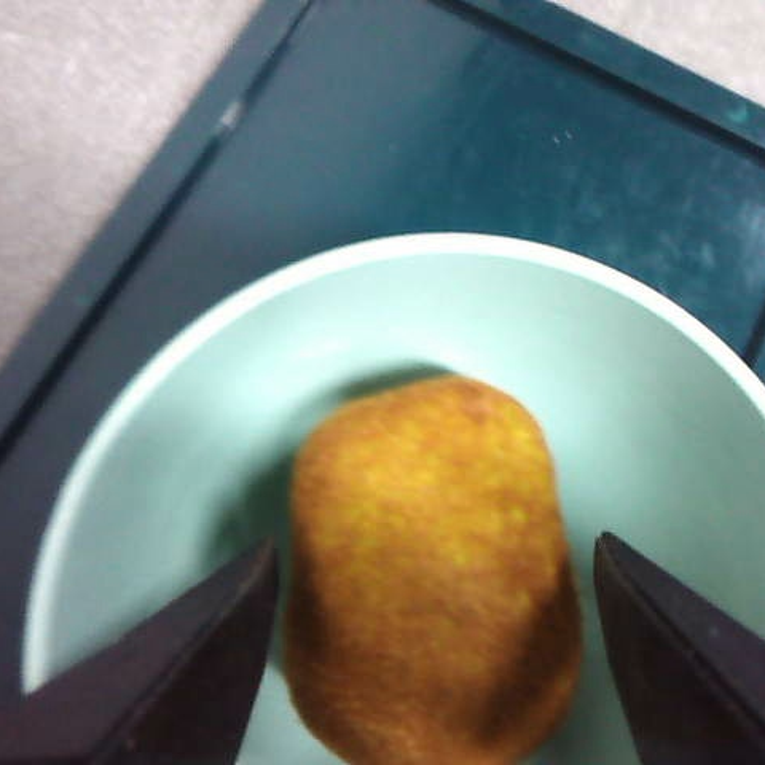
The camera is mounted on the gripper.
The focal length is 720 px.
The lateral correction needed for the mint-green bowl seen at (x=681, y=413) is to the right.
The side offset from the fingertips to the yellowish fruit seen at (x=431, y=564) works out to 2 mm to the left.
To be level with the mint-green bowl seen at (x=681, y=413), the gripper must still advance 17 mm.
